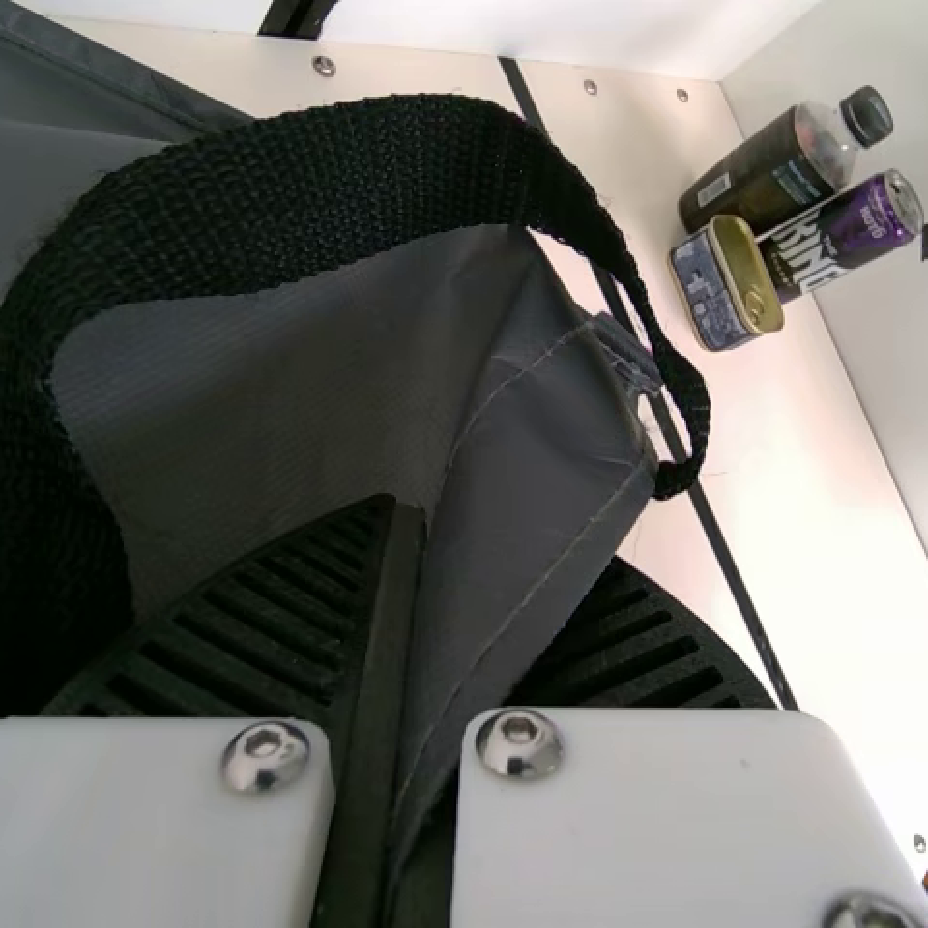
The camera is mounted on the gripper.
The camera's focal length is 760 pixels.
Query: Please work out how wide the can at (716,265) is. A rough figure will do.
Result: 66 millimeters
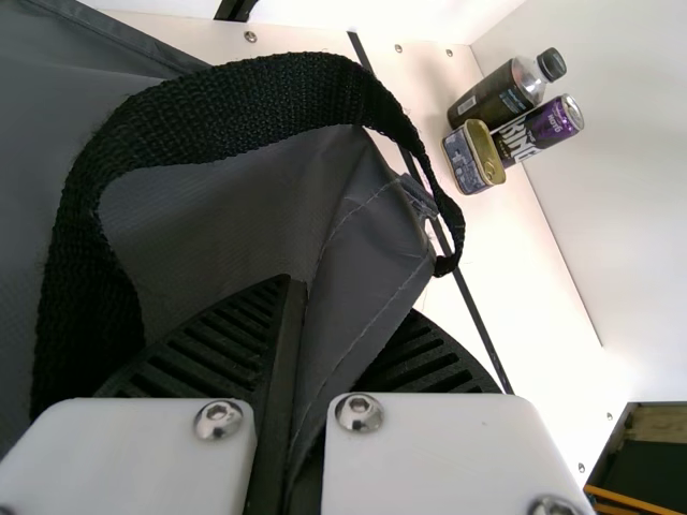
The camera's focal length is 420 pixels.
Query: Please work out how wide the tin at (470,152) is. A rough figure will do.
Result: 68 millimeters
